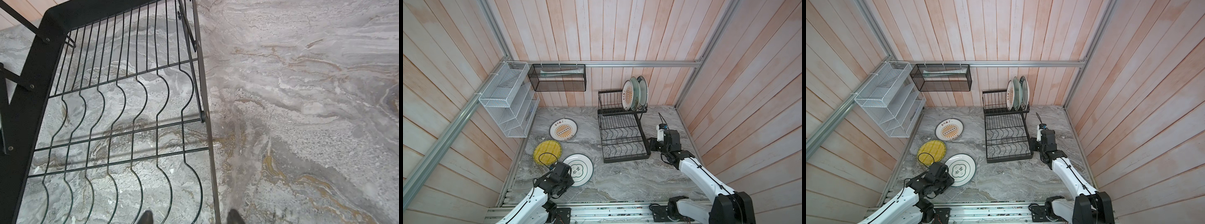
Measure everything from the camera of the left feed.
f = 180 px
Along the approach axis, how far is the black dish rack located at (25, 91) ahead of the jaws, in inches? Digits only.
8.5
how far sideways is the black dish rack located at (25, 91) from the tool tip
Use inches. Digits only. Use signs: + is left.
10.1
